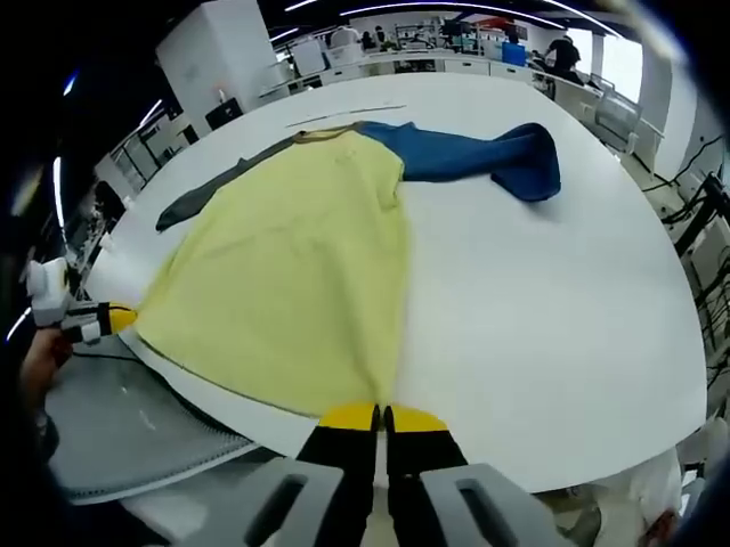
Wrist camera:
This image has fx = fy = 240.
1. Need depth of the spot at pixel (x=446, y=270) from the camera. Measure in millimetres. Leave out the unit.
172
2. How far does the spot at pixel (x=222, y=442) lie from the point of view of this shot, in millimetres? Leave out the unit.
126
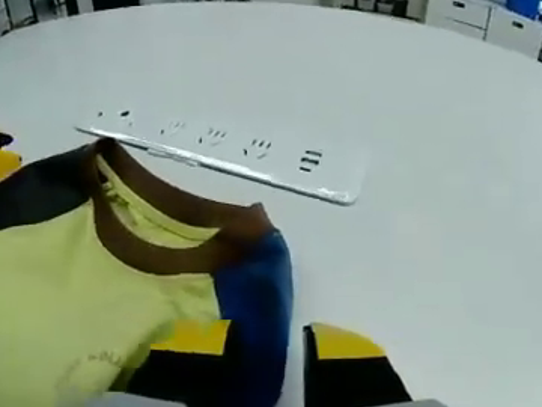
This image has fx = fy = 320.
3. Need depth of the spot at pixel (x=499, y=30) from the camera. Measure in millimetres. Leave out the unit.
1358
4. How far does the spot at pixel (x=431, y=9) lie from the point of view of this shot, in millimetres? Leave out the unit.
1484
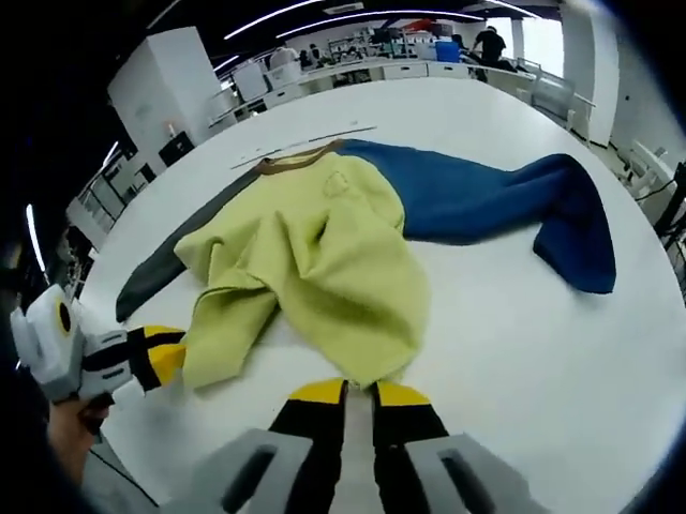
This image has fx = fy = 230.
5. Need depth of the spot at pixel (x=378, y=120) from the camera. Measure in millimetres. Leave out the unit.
340
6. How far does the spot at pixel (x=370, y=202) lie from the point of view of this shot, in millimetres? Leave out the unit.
197
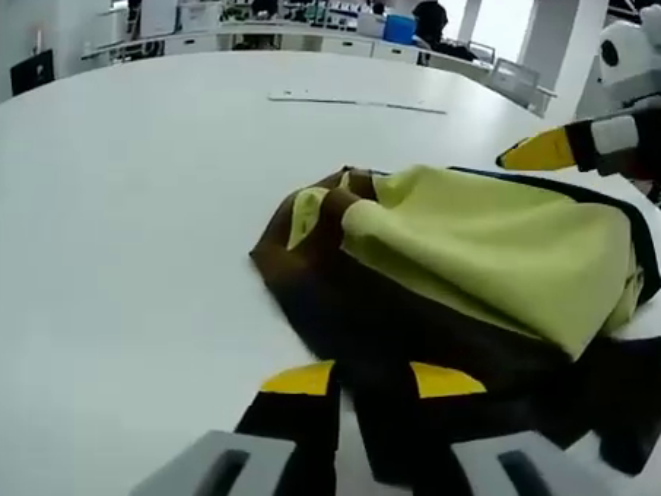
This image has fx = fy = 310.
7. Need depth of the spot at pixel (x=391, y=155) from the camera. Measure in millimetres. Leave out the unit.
294
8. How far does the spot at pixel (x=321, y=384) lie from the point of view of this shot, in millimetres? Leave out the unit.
99
